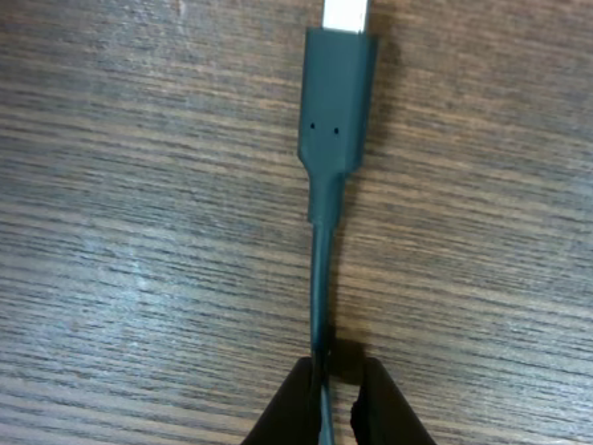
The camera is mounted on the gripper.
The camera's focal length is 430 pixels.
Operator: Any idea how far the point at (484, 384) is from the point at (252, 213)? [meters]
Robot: 0.065
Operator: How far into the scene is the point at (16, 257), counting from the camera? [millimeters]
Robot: 102
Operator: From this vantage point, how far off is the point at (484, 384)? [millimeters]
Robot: 95
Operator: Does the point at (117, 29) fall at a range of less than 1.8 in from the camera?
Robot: no
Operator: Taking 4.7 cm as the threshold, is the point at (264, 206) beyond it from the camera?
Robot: yes
